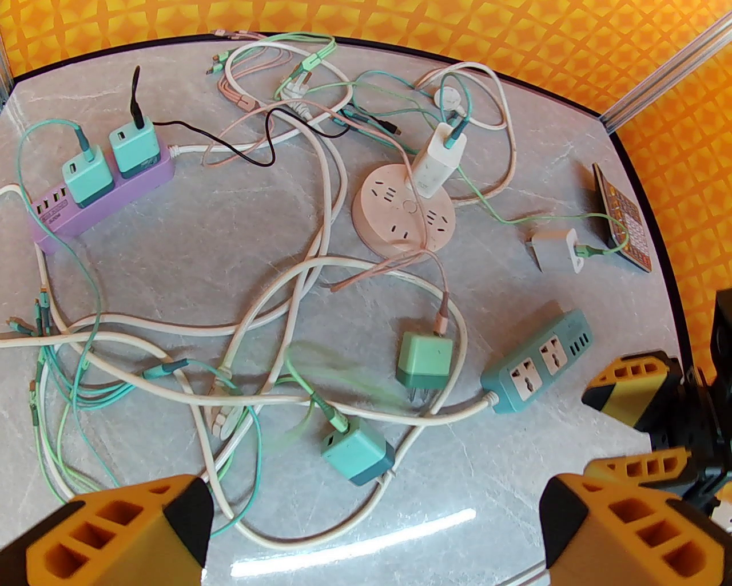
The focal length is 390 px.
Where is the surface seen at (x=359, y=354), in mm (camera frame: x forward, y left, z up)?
(337, 5, -42)

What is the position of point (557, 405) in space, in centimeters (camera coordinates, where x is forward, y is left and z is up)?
(39.2, -22.1, -11.5)

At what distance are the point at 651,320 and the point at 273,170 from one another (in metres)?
0.610

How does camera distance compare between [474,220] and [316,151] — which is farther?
[474,220]

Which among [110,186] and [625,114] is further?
[625,114]

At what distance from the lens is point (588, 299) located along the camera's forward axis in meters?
0.453

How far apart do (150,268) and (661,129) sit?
929mm

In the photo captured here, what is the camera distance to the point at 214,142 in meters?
0.346

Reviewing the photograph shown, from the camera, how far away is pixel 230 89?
1.186ft

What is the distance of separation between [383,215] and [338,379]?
0.501 feet

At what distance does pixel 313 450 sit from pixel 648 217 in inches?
30.42

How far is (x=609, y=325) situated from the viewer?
1.502 feet

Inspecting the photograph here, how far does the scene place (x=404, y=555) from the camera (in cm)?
29.8

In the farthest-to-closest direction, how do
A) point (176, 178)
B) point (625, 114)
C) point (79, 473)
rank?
1. point (625, 114)
2. point (176, 178)
3. point (79, 473)

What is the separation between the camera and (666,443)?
0.188 m

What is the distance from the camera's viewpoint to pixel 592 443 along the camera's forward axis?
398 millimetres

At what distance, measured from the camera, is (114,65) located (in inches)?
13.04
